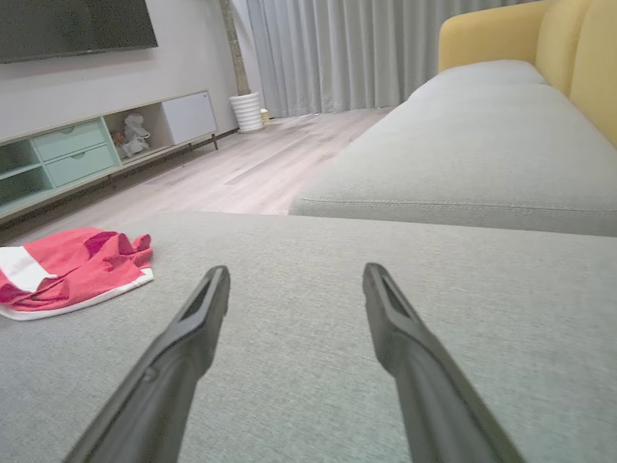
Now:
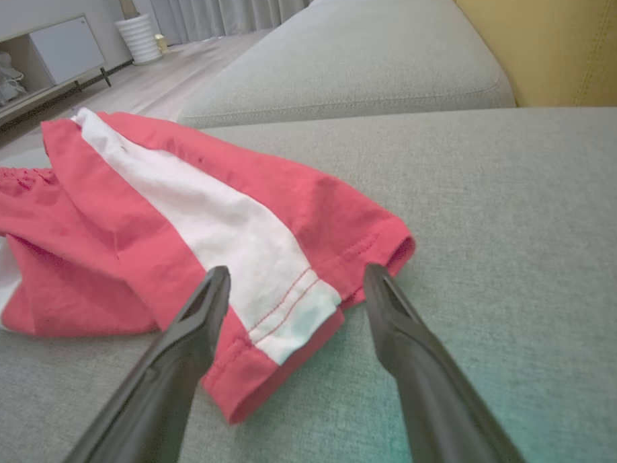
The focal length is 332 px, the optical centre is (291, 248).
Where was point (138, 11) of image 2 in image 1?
[250, 89]
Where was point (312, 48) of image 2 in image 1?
[432, 146]
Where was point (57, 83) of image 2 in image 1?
[175, 144]
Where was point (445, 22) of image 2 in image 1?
[571, 128]
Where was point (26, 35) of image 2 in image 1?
[159, 103]
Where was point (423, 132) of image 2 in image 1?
[596, 269]
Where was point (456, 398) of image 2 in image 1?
on the gripper
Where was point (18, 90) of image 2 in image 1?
[143, 146]
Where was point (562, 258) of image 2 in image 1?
out of view
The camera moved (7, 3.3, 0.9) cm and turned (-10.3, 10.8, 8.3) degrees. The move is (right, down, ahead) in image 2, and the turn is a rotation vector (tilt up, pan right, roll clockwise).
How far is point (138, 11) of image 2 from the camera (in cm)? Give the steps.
Match in image 1: (250, 89)
Lens distortion: too large to triangulate
Estimated depth: about 298.8 cm
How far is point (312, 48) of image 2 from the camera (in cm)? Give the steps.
Match in image 1: (432, 146)
Lens distortion: small
With the camera's turn undone = (432, 146) rotated by (10.3, -10.8, -8.3) degrees = (350, 69)
Disparity in x = 350 - 312 = 38 px
Pixels from centre = 350 - 291 = 59 px
Depth = (focal length * move right - pixels from centre * move ahead) / disparity = (332 * 7 - 59 * 0.9) / 38 = (2324 - 53.1) / 38 = 2270.9 / 38 = 59.8 cm
